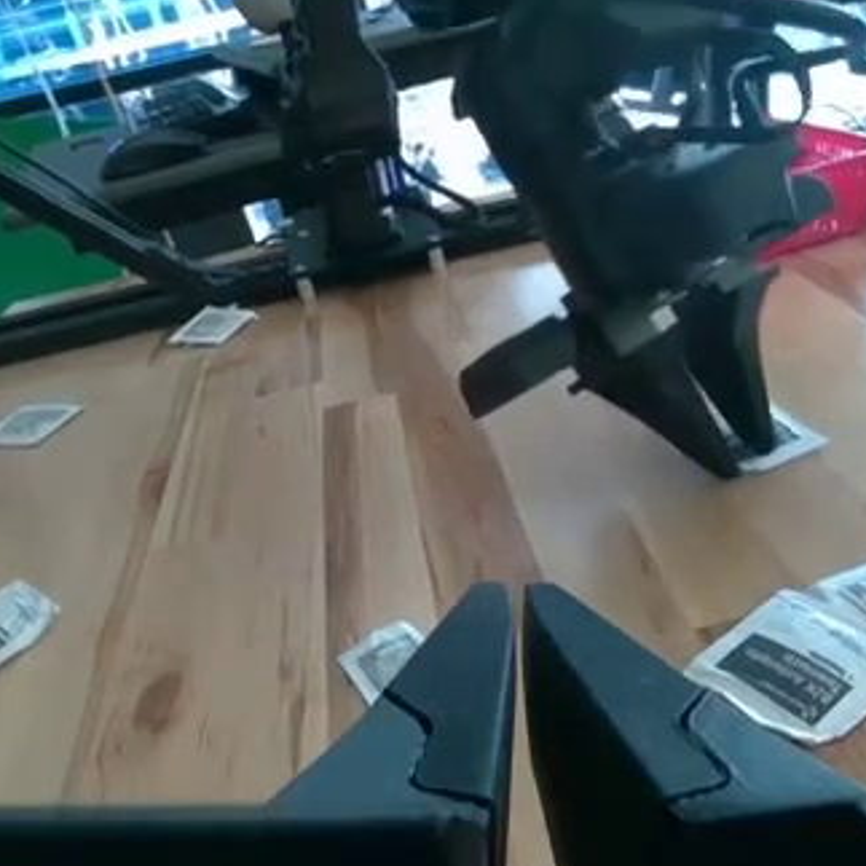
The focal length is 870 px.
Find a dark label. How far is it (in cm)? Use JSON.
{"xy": [776, 668], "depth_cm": 27.9}
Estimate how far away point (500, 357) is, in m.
0.33
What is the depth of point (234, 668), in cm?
33.3
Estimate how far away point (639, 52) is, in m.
0.29
